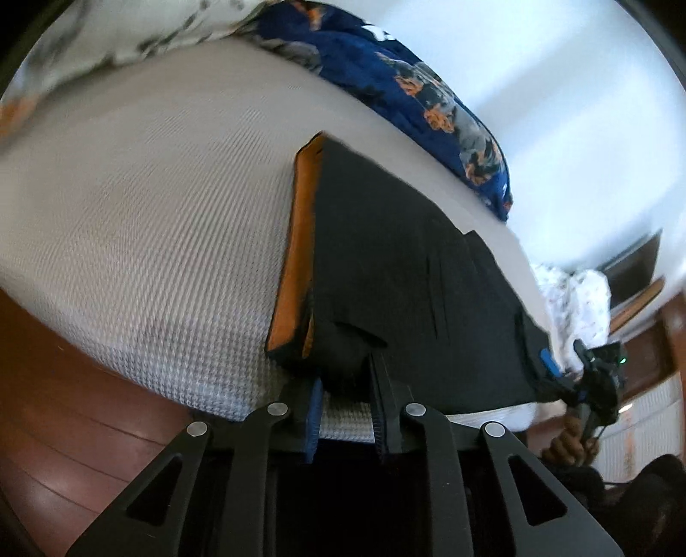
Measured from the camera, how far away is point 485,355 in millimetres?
249

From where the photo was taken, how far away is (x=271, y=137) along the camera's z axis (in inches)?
8.72

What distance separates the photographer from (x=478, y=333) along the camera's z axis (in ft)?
0.831

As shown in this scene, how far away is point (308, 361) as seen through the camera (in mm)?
108

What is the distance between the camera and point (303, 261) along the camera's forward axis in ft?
0.494

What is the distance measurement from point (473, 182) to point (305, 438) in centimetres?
75.7

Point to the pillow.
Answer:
(128,38)

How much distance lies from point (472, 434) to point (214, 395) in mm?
107

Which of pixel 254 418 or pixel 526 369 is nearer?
pixel 254 418

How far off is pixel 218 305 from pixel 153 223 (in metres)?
0.065

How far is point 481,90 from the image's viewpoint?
1.707 ft

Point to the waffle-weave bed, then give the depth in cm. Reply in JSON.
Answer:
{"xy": [150, 214], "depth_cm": 12.0}

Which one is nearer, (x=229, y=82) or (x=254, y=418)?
(x=254, y=418)

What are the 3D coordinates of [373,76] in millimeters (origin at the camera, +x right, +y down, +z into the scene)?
(59, -433, 406)

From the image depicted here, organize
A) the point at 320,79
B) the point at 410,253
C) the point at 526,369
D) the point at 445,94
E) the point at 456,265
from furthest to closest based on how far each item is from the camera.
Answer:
the point at 445,94 → the point at 320,79 → the point at 526,369 → the point at 456,265 → the point at 410,253

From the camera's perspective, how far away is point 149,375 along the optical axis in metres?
0.090

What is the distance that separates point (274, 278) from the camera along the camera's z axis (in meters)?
0.153

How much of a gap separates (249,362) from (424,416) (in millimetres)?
87

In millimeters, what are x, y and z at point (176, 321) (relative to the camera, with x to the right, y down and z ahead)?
(-80, 15, 107)
